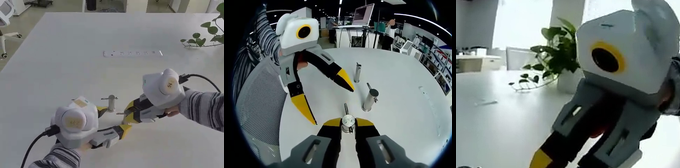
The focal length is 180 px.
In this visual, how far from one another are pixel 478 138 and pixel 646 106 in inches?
11.46

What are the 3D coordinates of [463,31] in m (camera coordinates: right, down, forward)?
(-3.029, -1.849, 4.744)

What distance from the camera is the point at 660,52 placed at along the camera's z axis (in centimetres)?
11.6

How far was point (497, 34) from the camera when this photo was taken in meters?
4.12

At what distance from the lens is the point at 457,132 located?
29.4 centimetres

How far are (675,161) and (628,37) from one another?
1.417 feet

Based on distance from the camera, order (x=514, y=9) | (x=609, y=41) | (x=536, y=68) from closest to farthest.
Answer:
1. (x=609, y=41)
2. (x=536, y=68)
3. (x=514, y=9)

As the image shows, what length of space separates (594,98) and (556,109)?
16.02 inches

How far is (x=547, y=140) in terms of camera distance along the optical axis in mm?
158

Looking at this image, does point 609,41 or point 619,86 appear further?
point 619,86

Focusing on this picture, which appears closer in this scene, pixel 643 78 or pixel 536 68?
pixel 643 78

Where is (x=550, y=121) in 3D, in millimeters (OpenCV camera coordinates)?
(-44, 96, 451)

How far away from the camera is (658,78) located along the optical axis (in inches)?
4.68

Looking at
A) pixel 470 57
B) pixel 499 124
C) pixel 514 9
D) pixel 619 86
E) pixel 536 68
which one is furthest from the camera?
pixel 514 9

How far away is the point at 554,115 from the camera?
514 mm

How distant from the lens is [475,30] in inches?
178.99

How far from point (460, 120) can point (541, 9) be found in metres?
3.43

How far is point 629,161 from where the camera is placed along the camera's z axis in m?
0.12

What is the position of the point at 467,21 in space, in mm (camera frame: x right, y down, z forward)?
(-2918, -2166, 4805)

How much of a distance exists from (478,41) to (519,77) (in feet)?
13.81

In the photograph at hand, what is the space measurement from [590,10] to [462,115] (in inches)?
109.51

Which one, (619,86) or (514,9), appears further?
(514,9)

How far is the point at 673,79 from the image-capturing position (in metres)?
0.16
